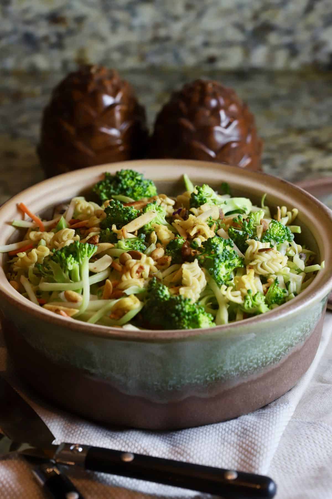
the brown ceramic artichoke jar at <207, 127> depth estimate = 699 mm
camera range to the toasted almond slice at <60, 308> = 490 mm
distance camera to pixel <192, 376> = 471 mm
